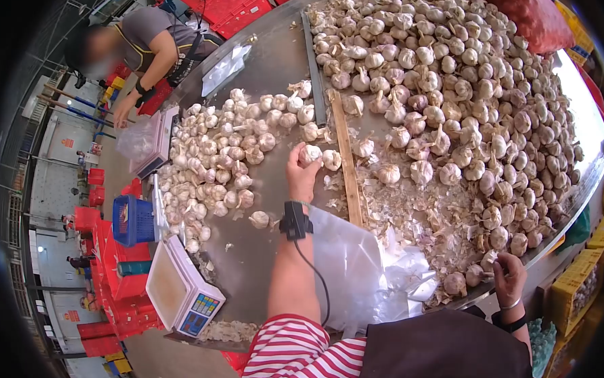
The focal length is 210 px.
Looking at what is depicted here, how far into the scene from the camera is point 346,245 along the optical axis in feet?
1.441

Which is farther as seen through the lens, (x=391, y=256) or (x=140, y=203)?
(x=140, y=203)

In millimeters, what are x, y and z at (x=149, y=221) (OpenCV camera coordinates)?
(-702, 147, 758)

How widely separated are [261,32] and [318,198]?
0.795m

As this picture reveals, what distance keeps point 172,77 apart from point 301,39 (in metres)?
0.651

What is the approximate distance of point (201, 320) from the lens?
1.927 feet

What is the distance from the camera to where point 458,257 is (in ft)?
1.193

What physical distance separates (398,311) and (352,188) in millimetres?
315

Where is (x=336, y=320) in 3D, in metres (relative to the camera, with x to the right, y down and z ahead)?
(0.079, 0.313, 0.417)

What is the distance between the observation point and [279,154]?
613mm

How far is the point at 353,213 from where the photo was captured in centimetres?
46.6

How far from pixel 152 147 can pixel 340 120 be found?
762 mm

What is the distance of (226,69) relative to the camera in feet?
2.488

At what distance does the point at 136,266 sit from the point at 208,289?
0.457 m

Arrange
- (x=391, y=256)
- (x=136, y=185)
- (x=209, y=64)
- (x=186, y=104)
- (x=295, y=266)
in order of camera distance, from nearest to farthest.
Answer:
(x=295, y=266)
(x=391, y=256)
(x=209, y=64)
(x=186, y=104)
(x=136, y=185)

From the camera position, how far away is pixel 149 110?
0.976 m

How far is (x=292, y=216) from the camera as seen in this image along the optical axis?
0.366 m

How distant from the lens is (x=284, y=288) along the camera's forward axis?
1.097ft

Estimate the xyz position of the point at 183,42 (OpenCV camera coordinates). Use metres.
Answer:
(-0.520, -0.628, 0.616)

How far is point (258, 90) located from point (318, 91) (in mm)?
260

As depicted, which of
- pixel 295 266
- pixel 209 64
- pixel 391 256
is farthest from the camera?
pixel 209 64

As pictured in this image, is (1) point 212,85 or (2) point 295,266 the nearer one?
(2) point 295,266

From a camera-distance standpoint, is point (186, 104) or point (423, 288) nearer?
point (423, 288)
